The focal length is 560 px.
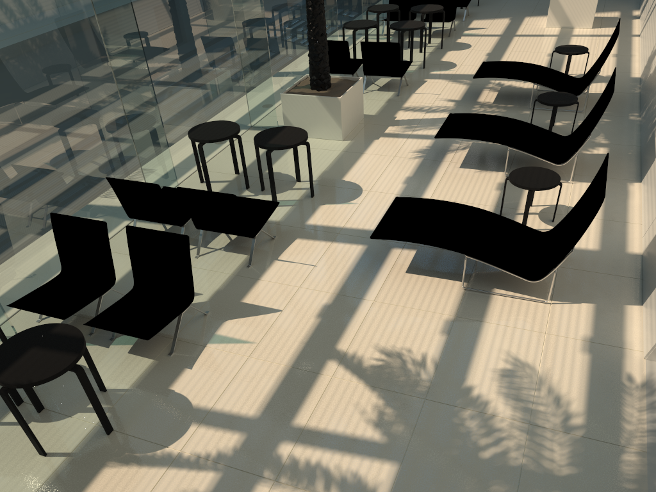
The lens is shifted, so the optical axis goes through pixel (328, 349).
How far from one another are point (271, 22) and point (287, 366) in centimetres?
709

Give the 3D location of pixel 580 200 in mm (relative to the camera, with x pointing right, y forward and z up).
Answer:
(2493, 5523, 1481)

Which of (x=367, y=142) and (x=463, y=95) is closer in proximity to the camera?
(x=367, y=142)

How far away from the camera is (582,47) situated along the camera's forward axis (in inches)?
387

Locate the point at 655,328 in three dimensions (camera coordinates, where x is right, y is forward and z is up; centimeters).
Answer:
(279, 475, 18)

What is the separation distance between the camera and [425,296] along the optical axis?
5601 mm

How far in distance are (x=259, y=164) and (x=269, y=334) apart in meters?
3.07

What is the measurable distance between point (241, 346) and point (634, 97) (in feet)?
27.3

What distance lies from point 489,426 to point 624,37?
38.4ft

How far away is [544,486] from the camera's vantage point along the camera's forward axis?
12.8 feet

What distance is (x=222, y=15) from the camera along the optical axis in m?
8.03

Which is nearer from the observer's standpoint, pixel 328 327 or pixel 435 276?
pixel 328 327

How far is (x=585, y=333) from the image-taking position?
5045 millimetres

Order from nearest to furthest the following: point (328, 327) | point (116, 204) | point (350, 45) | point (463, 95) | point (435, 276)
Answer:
point (328, 327)
point (435, 276)
point (116, 204)
point (463, 95)
point (350, 45)

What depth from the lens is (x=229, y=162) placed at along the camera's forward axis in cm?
837

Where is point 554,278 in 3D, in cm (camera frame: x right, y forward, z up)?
(210, 519, 66)

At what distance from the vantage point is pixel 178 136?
302 inches

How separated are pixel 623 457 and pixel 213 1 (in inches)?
304

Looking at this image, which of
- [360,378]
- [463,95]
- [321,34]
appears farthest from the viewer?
[463,95]

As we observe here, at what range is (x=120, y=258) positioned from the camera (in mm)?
6519

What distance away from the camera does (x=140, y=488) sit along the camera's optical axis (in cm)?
410

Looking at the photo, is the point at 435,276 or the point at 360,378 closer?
the point at 360,378

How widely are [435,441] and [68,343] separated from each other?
2858 mm
